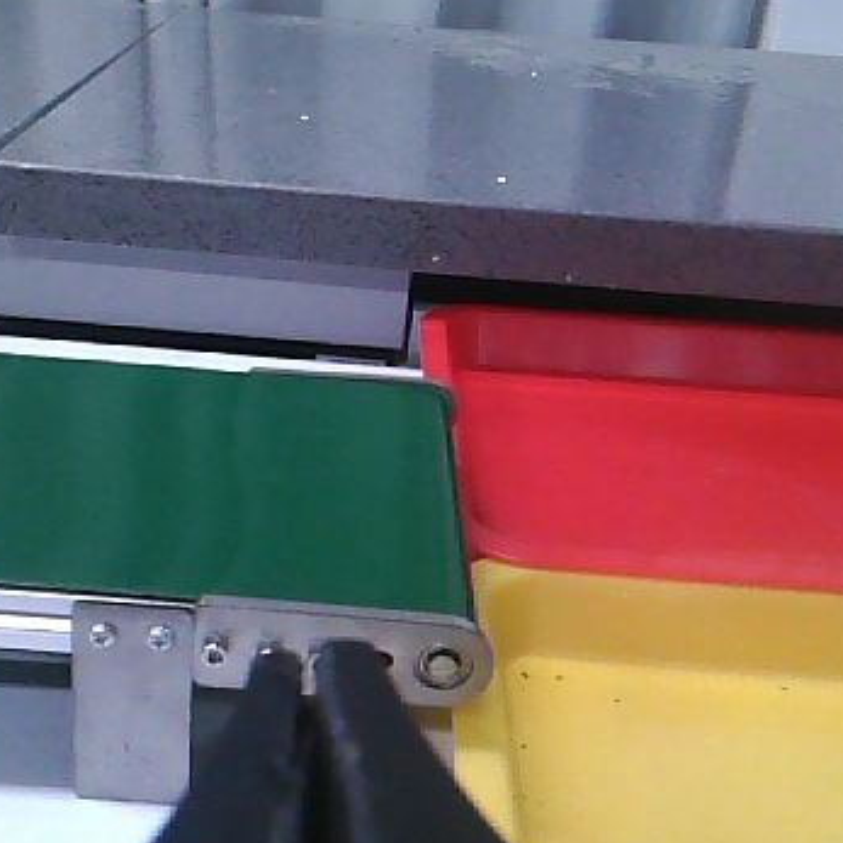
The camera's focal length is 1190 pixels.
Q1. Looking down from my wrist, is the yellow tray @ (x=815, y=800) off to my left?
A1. No

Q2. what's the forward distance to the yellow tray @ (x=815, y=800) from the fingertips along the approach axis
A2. 20.2cm

